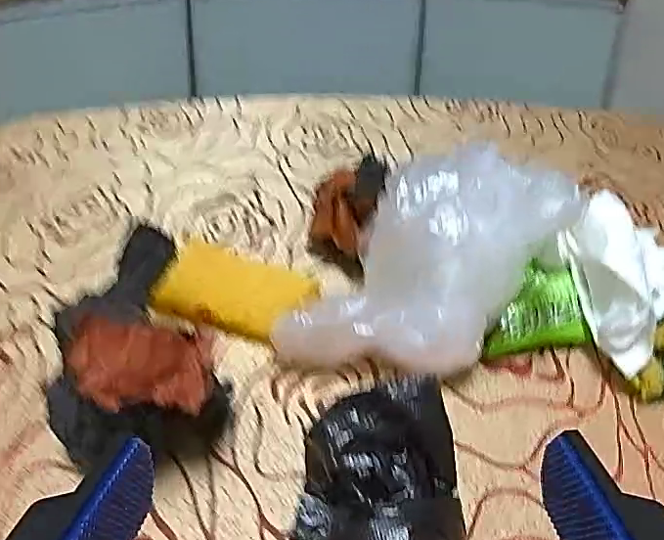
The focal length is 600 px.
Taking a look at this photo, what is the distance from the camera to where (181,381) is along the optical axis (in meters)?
0.19

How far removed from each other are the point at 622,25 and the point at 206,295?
0.98 m

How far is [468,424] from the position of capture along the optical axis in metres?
0.23

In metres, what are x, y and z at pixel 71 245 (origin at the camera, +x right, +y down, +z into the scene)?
(-0.153, -0.015, 0.332)

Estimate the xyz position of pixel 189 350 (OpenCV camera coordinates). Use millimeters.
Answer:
(-47, 26, 192)

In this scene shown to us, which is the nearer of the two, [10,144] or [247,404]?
[247,404]

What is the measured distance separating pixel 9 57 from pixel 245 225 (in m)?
0.72

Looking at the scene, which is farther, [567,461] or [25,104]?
[25,104]

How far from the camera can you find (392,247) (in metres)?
0.23

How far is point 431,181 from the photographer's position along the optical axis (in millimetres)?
219

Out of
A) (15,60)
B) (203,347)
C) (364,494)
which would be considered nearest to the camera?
(364,494)

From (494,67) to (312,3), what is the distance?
1.066ft

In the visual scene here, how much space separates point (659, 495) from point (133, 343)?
20.2 centimetres

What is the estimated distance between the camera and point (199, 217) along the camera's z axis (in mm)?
356

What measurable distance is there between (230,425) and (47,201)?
23.4cm

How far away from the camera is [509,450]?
223 millimetres

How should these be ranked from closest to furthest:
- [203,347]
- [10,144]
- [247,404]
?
[203,347], [247,404], [10,144]

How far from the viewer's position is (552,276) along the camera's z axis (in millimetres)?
267

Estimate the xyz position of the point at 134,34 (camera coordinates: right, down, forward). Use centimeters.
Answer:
(-29.9, -35.7, 83.0)

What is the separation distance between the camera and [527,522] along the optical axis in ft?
0.64

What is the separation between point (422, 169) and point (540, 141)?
0.945 feet

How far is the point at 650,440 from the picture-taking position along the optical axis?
0.22 metres

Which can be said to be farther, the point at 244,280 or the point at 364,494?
the point at 244,280
